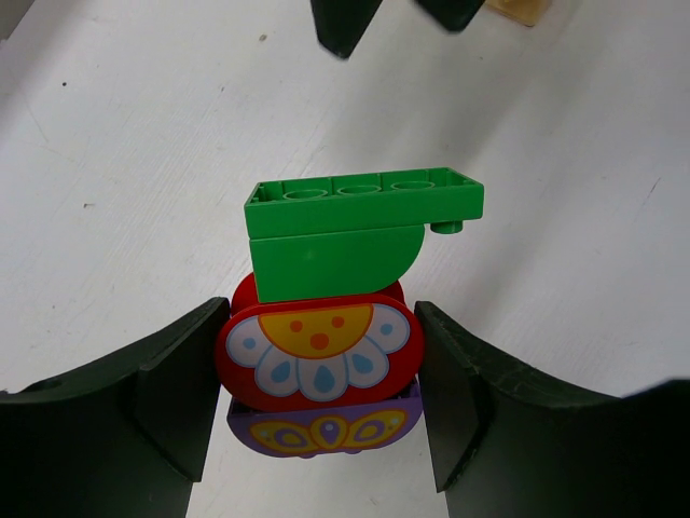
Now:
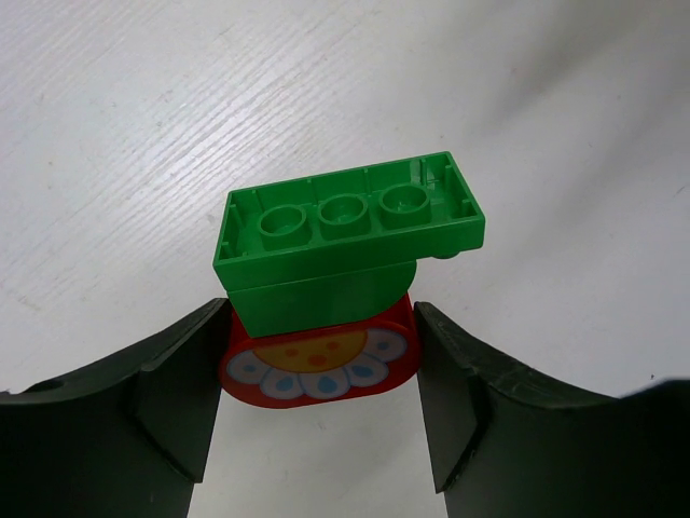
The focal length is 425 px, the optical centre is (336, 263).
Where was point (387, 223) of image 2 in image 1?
moved
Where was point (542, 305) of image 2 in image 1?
[552, 336]
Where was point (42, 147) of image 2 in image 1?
[118, 321]
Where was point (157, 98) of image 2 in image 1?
[184, 263]
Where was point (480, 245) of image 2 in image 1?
moved
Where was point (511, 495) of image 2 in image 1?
on the gripper
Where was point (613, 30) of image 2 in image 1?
[522, 86]
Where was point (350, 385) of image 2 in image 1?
moved
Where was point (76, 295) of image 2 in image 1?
hidden
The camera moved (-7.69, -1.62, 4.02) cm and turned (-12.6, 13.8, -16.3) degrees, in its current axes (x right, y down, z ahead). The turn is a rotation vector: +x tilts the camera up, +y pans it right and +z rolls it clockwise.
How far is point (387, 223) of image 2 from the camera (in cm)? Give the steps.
Match in image 1: it moved, so can't triangulate
Depth by eye ≈ 10.6 cm
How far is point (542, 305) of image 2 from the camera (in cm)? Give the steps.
Match in image 1: (552, 336)
Lens distortion: small
Without the rotation = (552, 336) rotated by (12.6, -13.8, 16.3) degrees = (420, 279)
Shift in x = 420 - 542 = -122 px
Pixels from centre = 420 - 336 = 84 px
Depth = (focal length * move right - pixels from centre * move ahead) / shift = (425 * (-7.69) - 84 * 4.02) / (-122) = (-3268.25 - 337.68) / (-122) = -3605.93 / (-122) = 29.6 cm
